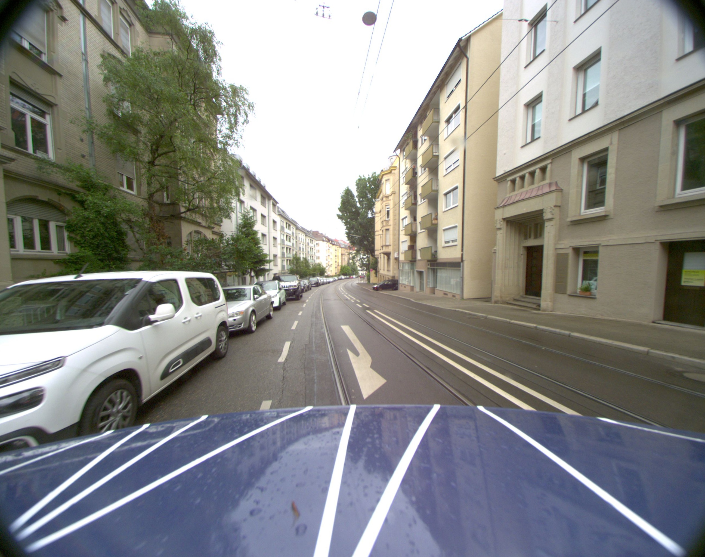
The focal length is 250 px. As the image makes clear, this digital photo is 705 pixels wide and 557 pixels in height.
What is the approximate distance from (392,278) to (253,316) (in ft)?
89.6

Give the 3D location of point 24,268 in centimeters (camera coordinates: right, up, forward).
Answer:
(-1072, 40, 805)

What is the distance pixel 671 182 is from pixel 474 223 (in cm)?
917

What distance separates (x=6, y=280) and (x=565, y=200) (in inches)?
693

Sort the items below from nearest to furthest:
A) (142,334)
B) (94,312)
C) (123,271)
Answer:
(142,334), (94,312), (123,271)

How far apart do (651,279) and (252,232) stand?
28.6 metres

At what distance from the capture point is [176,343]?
3467mm

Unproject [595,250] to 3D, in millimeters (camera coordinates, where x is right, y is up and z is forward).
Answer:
(8341, 1057, 8532)

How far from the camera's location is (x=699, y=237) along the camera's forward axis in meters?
6.05

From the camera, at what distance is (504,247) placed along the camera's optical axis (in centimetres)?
1212

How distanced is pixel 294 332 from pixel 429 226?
15.6 m

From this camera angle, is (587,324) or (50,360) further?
(587,324)

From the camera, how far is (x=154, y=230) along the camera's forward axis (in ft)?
37.4

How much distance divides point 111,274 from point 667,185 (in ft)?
59.8

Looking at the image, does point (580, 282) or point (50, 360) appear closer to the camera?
point (50, 360)

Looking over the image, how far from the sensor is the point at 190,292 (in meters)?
4.21

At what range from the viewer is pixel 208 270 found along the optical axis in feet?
40.6

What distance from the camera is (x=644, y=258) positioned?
7004mm

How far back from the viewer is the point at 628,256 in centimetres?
740

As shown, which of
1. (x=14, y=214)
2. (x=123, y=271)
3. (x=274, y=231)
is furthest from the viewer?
(x=274, y=231)

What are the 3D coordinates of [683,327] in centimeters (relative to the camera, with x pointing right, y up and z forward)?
(875, -121, 657)

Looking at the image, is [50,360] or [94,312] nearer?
[50,360]

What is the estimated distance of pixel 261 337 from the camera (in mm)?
7350
